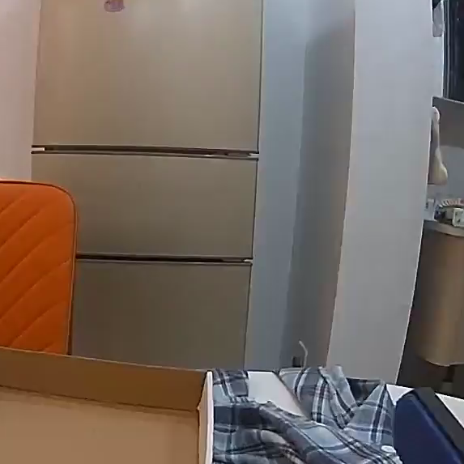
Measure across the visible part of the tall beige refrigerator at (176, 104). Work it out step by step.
Actual size ≈ 50.3 cm
Opposite edges: (36, 98), (258, 109)
Size in the image = √((258 − 36)² + (109 − 98)²) = 222 px
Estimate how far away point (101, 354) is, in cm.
116.3
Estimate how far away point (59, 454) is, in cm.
34.0
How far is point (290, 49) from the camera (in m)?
1.560
